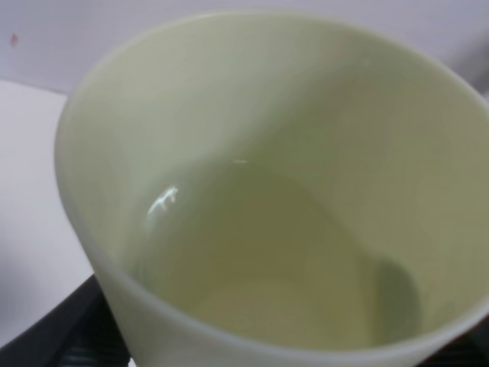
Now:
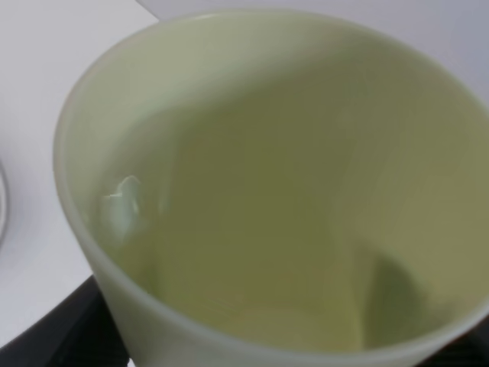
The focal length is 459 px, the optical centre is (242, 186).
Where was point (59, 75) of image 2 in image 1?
[51, 213]
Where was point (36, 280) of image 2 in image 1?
out of view
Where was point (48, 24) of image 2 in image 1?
[30, 176]
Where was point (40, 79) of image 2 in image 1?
[35, 223]
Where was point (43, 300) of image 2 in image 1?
out of view
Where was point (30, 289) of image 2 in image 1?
out of view
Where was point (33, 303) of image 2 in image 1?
out of view
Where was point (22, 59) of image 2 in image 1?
[16, 213]
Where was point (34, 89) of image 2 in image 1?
[32, 233]
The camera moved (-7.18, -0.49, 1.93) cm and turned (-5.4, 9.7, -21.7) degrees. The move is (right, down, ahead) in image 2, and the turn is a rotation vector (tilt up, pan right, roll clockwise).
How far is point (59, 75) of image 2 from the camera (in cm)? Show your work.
In image 1: (51, 213)
Lens distortion: small
Without the rotation = (51, 213) rotated by (5.4, -9.7, 21.7) degrees = (-35, 76)
Disparity in x = -35 - 59 = -94 px
Pixels from centre = -35 - 242 = -277 px
Depth = (focal length · move right - pixels from centre · move ahead) / disparity = (459 · (-7.18) - (-277) · 1.93) / (-94) = (-3295.62 - (-534.61)) / (-94) = -2761.01 / (-94) = 29.4 cm
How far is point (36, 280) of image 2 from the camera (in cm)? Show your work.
In image 1: out of view, so can't triangulate
Depth by eye ≈ 25.3 cm
